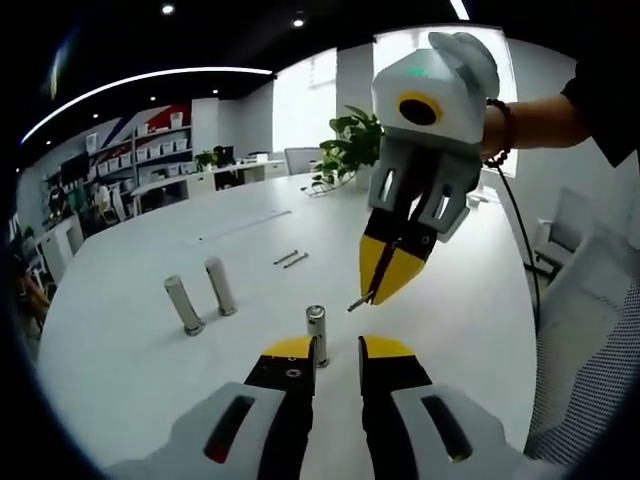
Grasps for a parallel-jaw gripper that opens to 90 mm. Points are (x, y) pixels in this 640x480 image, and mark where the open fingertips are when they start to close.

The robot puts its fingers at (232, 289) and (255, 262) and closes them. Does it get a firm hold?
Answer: No

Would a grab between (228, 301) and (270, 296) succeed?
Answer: No

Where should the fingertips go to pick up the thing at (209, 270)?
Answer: [[203, 291], [237, 280]]

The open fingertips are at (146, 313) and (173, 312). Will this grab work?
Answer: No

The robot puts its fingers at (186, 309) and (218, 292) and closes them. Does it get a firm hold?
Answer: No

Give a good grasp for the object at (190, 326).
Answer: [[166, 313], [198, 297]]

